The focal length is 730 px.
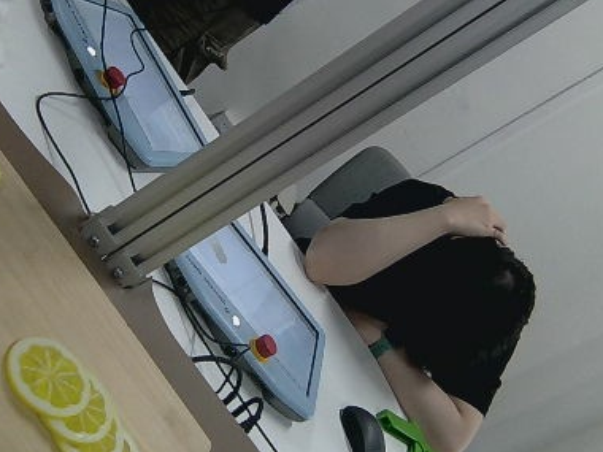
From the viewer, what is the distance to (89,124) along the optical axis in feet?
3.029

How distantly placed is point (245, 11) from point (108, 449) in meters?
1.240

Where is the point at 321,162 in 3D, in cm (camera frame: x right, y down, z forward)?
(1.5, -4.8, 55.0)

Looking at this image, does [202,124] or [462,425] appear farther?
[462,425]

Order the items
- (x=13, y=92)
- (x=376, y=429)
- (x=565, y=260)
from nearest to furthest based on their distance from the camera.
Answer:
1. (x=13, y=92)
2. (x=376, y=429)
3. (x=565, y=260)

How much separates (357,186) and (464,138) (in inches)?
27.90

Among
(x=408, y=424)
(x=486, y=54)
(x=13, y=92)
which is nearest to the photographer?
(x=486, y=54)

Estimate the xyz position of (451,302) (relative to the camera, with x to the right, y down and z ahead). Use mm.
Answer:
(270, 137, 1338)

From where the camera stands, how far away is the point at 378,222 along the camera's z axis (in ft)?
4.249

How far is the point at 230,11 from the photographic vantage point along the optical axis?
1.540 meters

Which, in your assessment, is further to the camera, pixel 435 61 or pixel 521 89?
pixel 521 89

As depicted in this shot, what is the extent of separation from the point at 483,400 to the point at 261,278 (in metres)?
0.610

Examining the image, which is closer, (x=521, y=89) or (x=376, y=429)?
(x=376, y=429)

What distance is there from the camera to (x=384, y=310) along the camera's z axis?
54.45 inches

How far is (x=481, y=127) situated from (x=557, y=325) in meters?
0.764

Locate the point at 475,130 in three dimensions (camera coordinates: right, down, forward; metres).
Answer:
(0.574, -0.315, 2.432)

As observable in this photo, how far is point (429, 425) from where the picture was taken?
1360 millimetres

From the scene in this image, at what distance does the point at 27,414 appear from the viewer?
43.8cm

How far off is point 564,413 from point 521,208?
68.9 cm

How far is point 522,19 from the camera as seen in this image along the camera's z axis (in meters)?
0.496

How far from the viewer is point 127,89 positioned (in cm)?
99.9

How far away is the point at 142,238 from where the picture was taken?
590 millimetres

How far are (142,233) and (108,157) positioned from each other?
0.361 metres
